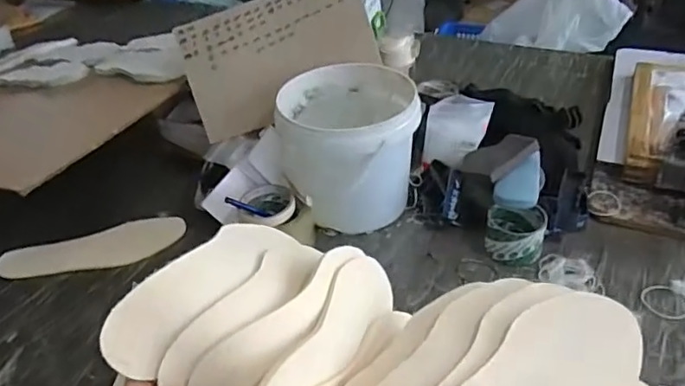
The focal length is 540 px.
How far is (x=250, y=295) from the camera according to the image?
45.2cm

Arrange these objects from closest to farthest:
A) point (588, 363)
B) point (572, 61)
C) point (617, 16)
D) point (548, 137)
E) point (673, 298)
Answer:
point (588, 363), point (673, 298), point (548, 137), point (572, 61), point (617, 16)

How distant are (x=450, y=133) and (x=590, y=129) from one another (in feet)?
1.098

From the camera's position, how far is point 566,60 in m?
1.210

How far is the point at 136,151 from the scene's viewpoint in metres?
0.998

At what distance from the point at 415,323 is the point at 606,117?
0.684 metres

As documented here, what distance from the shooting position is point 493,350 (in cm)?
42.9

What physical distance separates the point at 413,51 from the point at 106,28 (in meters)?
1.193

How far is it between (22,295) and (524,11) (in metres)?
1.469

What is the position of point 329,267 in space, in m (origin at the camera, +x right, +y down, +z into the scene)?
(-0.012, 0.071, 0.512)

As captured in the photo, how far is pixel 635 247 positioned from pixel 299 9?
0.622m

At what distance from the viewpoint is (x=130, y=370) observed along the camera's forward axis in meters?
0.393

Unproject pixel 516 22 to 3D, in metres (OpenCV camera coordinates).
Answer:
(0.520, -0.510, 1.622)

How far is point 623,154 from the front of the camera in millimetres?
886

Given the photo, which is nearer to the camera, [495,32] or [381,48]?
[381,48]

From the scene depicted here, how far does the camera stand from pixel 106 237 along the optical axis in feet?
2.874

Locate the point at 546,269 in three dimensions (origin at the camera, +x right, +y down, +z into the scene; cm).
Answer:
(27.9, 10.5, 74.6)

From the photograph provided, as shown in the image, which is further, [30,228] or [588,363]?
[30,228]

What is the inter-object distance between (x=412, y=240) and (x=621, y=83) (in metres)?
0.559

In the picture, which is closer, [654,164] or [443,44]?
[654,164]

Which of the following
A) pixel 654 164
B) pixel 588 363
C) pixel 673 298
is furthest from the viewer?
pixel 654 164

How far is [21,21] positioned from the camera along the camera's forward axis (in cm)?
165.0

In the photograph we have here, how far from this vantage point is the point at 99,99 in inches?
39.30
